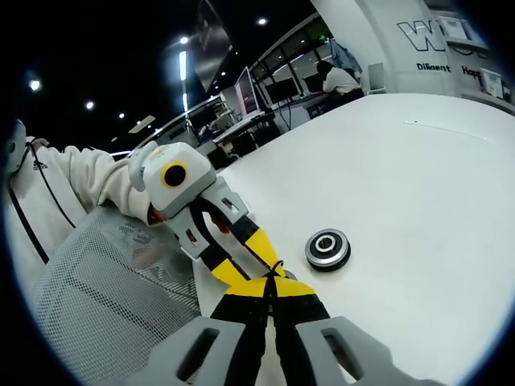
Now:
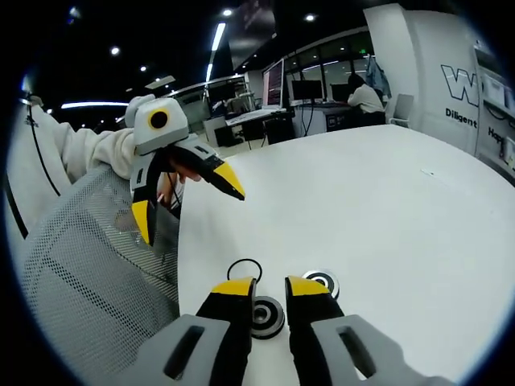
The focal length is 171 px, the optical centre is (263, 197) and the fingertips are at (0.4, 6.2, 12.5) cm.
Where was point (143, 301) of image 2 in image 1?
[169, 314]
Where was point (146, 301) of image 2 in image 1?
[172, 314]
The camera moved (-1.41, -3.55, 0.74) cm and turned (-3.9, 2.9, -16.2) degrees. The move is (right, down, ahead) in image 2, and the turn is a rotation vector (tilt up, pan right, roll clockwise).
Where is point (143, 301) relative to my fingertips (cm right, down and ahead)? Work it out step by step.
In image 1: (169, 314)
Lens distortion: too large to triangulate
Depth ≈ 13.9 cm
Right of the camera ≈ -14.5 cm
Down from the camera ≈ 12.5 cm
From the fingertips = (right, down, depth) − fingertips = (-14.5, 12.5, 13.9) − (0.4, 6.2, 12.5) = (-14.9, 6.3, 1.4) cm
Between the fingers? no
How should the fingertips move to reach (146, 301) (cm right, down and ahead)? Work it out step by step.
In image 1: (172, 314)
Lens distortion: too large to triangulate
Depth ≈ 14.3 cm
Right of the camera ≈ -14.3 cm
Down from the camera ≈ 12.7 cm
From the fingertips = (right, down, depth) − fingertips = (-14.3, 12.7, 14.3) − (0.4, 6.2, 12.5) = (-14.7, 6.5, 1.8) cm
Between the fingers? no
